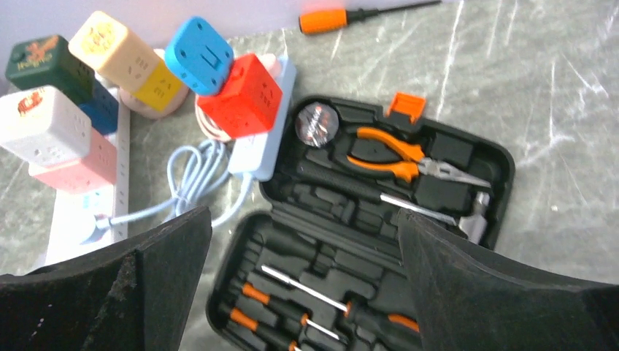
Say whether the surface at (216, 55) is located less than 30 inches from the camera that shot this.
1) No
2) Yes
2) Yes
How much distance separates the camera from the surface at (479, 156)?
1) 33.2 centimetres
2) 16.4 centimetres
1) 33.2 centimetres
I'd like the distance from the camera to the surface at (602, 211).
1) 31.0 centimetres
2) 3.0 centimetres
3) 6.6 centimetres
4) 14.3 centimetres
1) 31.0 centimetres
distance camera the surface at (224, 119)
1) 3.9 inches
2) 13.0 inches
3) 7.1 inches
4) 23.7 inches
2) 13.0 inches
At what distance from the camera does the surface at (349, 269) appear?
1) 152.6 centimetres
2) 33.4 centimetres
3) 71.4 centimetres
2) 33.4 centimetres
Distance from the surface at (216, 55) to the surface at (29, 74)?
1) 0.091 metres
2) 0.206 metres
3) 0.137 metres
2) 0.206 metres
